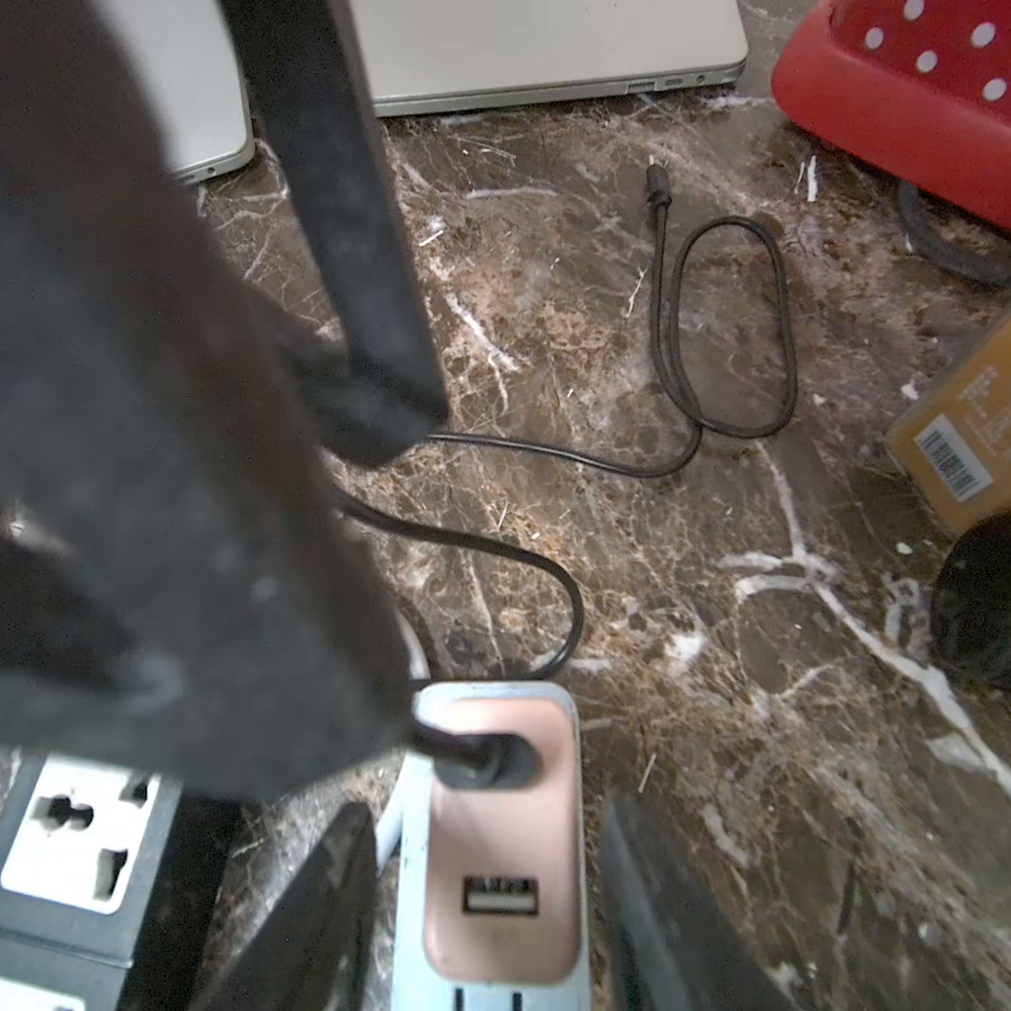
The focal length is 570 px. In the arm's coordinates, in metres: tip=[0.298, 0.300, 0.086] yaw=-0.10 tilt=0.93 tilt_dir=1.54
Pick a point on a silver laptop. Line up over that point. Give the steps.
Silver laptop: pixel (452, 54)
Going straight down, the gripper lands at: (494, 825)
Offset right in the picture ≈ -0.028 m
Offset up in the picture ≈ 0.313 m
Picture right, in the arm's axes = (cos(yaw), sin(yaw)) = (cos(-0.10), sin(-0.10)) = (0.995, -0.100)
Picture up, in the arm's axes = (-sin(yaw), cos(yaw)) = (0.100, 0.995)
Move = offset right × picture right + offset up × picture up = -0.028 × (0.995, -0.100) + 0.313 × (0.100, 0.995) = (0.003, 0.314) m
Target = tip + move = (0.298, 0.300) + (0.003, 0.314) = (0.301, 0.614) m
Length of the move = √(0.003² + 0.314²) = 0.314 m
Lined up before moving (within 0.02 m)? 0.314 ≥ 0.02, so no
